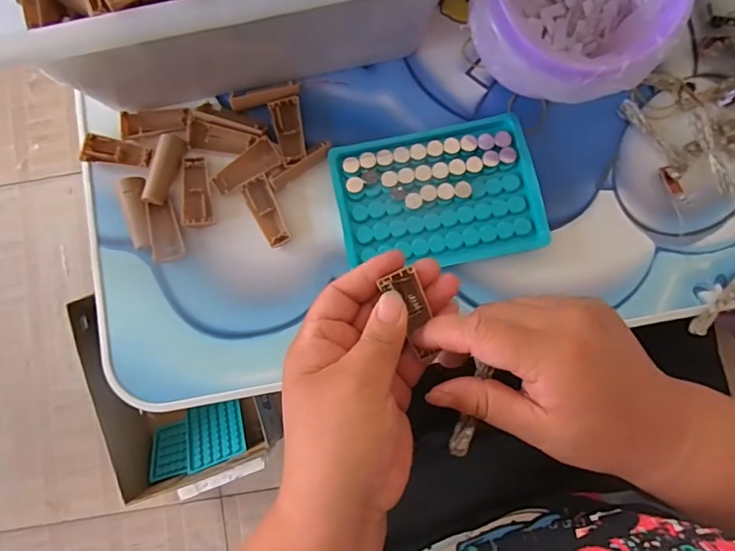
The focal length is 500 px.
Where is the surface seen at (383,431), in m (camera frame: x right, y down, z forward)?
(0.007, 0.070, 0.223)

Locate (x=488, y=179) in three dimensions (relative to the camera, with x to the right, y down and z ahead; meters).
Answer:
(0.083, -0.066, 0.341)

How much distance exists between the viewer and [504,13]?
0.27m

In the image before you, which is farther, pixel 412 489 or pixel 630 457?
pixel 412 489

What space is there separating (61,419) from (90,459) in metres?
0.09

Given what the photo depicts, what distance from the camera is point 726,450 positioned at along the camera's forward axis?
231mm

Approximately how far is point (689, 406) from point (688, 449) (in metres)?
0.02

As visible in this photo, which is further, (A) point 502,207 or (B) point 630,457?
(A) point 502,207

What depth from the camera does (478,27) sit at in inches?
11.71

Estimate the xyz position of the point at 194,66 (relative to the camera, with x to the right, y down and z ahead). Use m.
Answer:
(-0.121, -0.145, 0.342)

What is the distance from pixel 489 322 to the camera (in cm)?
24.2

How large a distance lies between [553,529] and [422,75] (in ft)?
0.98

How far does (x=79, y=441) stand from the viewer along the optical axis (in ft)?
2.81

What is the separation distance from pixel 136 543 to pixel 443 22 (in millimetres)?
928

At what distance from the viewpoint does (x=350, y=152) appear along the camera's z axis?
13.37 inches

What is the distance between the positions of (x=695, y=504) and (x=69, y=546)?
3.108 ft

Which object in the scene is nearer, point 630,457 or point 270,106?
point 630,457

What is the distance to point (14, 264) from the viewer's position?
902 millimetres

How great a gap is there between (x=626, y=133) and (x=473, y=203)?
0.12m

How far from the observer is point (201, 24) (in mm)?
251

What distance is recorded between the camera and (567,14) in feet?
1.09
